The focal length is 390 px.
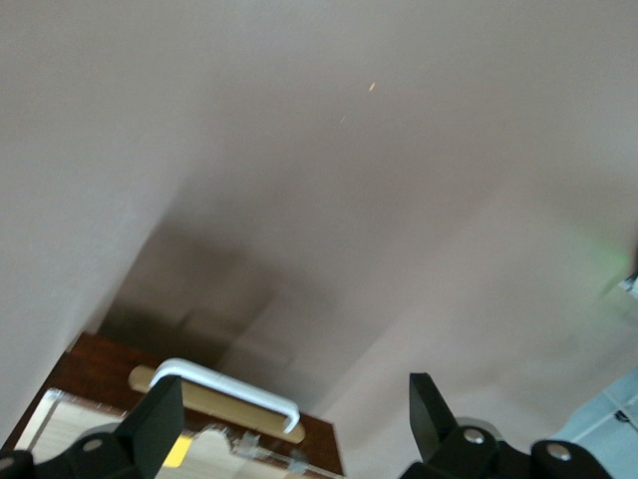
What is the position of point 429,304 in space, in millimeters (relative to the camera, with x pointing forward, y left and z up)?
(555, -155, -92)

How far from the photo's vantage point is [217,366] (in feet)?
1.851

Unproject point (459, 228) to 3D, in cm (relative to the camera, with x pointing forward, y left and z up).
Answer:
(49.8, -17.8, 1.7)

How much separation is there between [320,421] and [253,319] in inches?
6.21

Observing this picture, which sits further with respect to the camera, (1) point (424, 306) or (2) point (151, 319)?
(1) point (424, 306)

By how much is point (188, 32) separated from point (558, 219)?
0.494m

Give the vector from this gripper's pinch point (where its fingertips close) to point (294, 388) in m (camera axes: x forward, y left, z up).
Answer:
(0.444, 0.032, -0.173)

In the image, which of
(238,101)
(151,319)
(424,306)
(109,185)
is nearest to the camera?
(238,101)

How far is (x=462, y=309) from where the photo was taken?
0.566m

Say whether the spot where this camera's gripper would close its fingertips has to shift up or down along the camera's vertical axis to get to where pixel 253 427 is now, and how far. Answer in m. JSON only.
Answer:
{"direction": "down", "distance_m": 0.138}

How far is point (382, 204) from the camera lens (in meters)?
0.470

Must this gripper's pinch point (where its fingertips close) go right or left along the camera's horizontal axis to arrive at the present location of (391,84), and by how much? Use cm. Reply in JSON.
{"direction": "right", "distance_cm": 8.4}

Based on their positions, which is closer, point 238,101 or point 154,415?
point 154,415

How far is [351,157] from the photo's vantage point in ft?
1.433

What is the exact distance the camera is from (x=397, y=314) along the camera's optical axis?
0.557 metres

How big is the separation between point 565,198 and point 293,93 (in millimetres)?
371

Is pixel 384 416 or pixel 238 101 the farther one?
pixel 384 416

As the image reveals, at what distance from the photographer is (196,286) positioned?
49.6 cm

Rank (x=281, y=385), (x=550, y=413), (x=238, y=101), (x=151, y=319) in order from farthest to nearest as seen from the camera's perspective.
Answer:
(x=550, y=413) > (x=281, y=385) > (x=151, y=319) > (x=238, y=101)

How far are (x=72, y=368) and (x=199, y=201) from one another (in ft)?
0.680

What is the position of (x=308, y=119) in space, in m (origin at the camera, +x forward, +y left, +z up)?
(0.411, 0.014, 0.130)

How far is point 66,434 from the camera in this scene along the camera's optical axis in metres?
0.353

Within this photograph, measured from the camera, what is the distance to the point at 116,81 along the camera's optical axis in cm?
37.3

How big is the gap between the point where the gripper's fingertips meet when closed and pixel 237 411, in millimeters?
279

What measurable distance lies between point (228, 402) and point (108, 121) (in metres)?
0.315

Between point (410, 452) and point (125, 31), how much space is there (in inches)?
30.89

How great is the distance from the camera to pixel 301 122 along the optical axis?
16.23 inches
